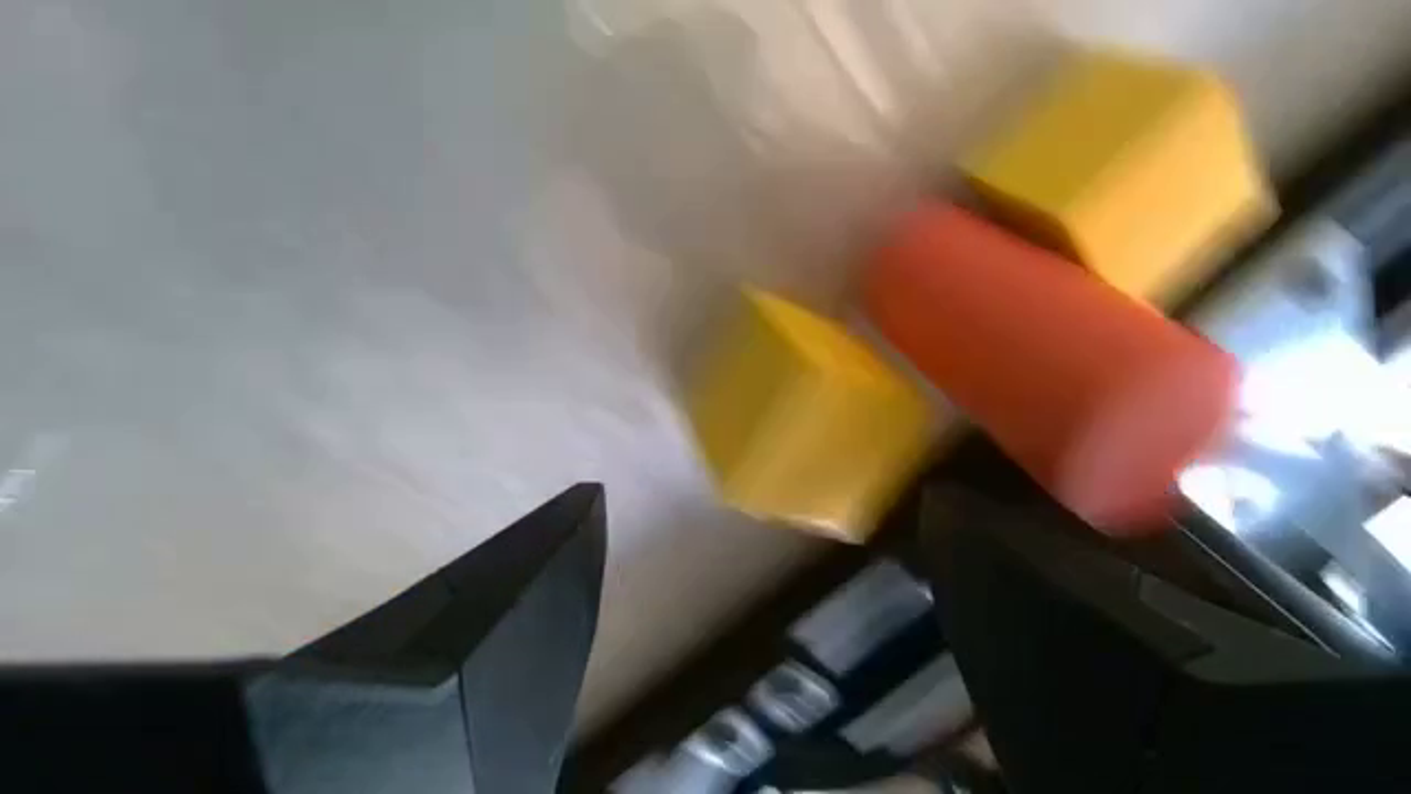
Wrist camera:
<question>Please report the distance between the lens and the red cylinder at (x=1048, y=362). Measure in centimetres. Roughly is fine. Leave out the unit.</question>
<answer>11</answer>
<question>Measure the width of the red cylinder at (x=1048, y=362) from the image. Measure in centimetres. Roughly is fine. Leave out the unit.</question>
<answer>3</answer>
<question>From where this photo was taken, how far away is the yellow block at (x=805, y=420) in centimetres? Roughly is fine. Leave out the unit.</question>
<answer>12</answer>
